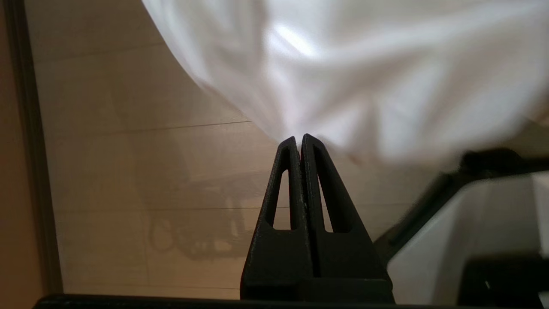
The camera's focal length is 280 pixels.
[request] From the camera, how far is the surface at (194, 162)?
[reply] approximately 25.8 in
[request] How far away from the viewer does the surface at (187, 197) sit?
[reply] approximately 26.6 in
[request] Guess how far the surface at (28, 38) is from the lens.
[reply] approximately 26.6 in
[request] Next, the distance between the surface at (132, 18) and the surface at (194, 162).
[reply] approximately 13.8 in
[request] From where this photo was taken, how far away is the surface at (121, 122)?
[reply] approximately 26.5 in
